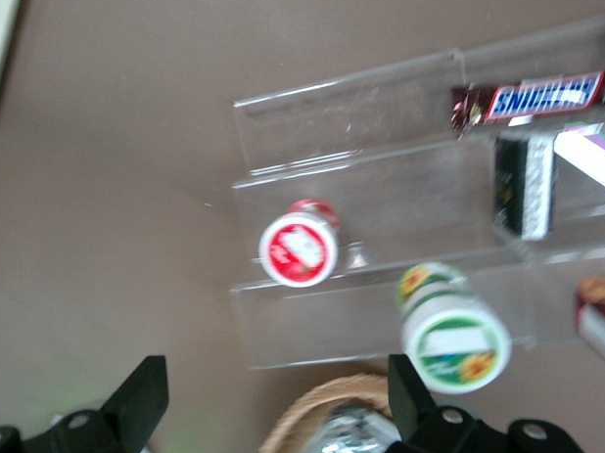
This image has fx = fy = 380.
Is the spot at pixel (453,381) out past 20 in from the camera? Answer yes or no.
no

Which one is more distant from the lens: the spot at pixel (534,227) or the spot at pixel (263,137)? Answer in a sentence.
In terms of distance to the camera, between the spot at pixel (534,227) and the spot at pixel (263,137) the larger belongs to the spot at pixel (263,137).

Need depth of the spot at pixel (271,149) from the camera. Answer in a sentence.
The spot at pixel (271,149) sits 17.0 in from the camera.

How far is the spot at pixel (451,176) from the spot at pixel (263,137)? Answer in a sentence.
Taking depth into account, the spot at pixel (451,176) and the spot at pixel (263,137) are 8.4 in apart.

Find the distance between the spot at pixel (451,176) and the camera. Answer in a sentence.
Seen from the camera, the spot at pixel (451,176) lies at a depth of 16.1 in.

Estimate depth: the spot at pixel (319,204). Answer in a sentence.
Seen from the camera, the spot at pixel (319,204) lies at a depth of 13.2 in.

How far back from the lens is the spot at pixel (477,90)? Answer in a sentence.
The spot at pixel (477,90) has a depth from the camera of 13.8 in.

